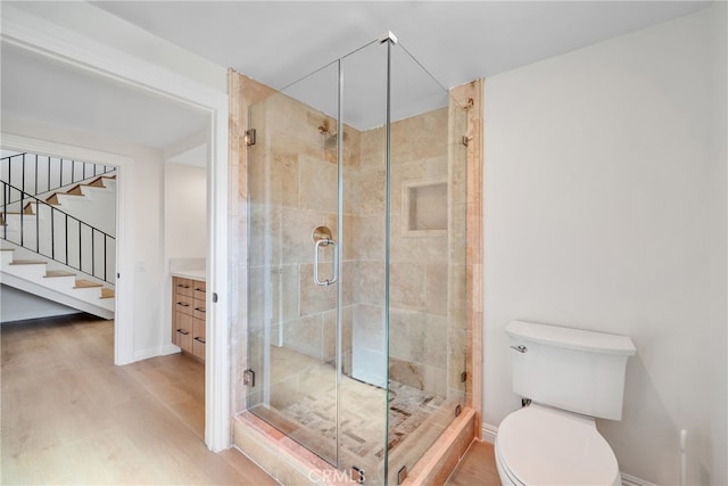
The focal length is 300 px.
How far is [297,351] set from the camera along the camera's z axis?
211cm

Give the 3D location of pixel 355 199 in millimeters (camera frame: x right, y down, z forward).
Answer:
(-65, -329, 2275)

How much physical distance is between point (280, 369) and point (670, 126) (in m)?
2.52

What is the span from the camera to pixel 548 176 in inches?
66.7

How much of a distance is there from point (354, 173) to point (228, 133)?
0.88 meters

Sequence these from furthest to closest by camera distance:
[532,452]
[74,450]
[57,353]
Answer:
1. [57,353]
2. [74,450]
3. [532,452]

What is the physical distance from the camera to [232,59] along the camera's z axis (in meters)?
1.74

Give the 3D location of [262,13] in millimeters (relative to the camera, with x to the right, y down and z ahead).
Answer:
(-470, -1060, 1378)

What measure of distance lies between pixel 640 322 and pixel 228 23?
2.48m

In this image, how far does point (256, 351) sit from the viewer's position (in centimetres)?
199

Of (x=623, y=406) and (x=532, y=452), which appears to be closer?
(x=532, y=452)

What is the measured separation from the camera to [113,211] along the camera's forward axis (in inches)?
211

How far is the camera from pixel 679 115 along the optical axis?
1.38 m

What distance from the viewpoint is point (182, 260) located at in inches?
138

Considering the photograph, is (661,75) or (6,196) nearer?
(661,75)

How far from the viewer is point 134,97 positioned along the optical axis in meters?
2.16

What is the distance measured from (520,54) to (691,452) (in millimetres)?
2107

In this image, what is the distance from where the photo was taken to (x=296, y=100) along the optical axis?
2.07 meters

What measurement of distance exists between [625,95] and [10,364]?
5384 millimetres

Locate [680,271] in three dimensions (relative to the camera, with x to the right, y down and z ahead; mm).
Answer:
(1462, 131, 1378)

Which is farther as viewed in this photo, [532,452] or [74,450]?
[74,450]

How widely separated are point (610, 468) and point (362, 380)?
4.96 feet

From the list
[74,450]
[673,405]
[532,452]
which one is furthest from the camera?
[74,450]
